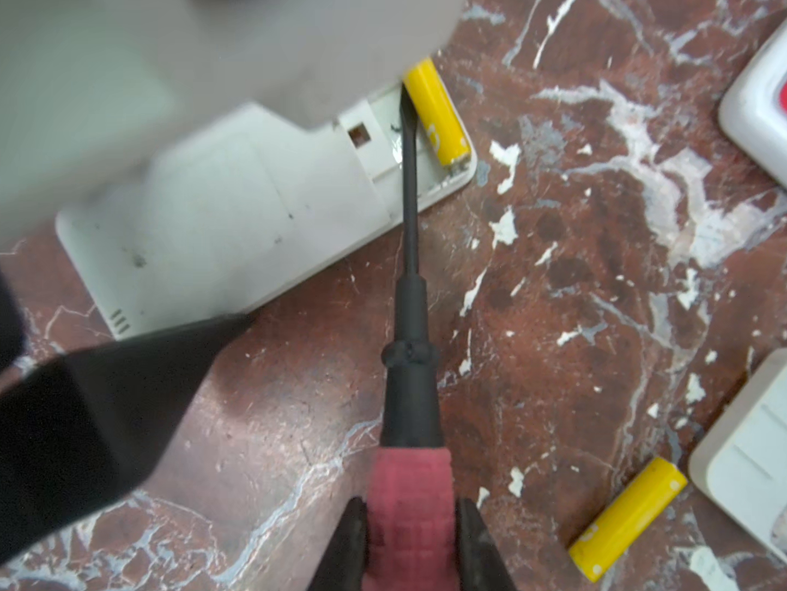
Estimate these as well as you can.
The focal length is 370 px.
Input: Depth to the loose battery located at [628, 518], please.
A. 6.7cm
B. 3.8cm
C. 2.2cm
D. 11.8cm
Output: D
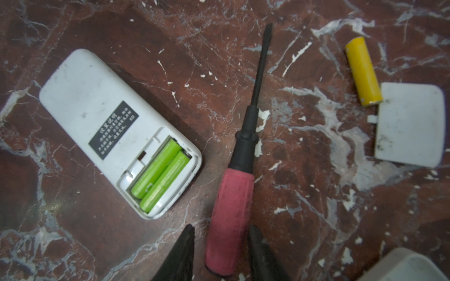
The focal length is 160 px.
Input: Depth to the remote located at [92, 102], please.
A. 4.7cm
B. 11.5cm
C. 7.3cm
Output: B
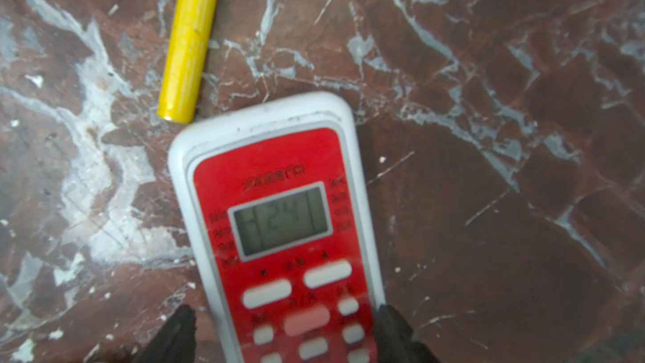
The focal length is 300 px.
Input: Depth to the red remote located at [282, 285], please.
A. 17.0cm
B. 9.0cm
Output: B
